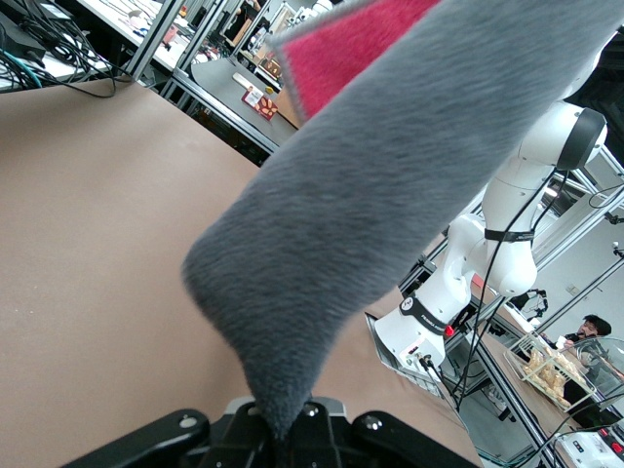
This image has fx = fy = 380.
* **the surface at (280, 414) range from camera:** 4.3 inches
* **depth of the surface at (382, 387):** 32.1 inches
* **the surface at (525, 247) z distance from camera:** 31.7 inches
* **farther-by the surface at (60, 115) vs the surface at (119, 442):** 27.6 inches
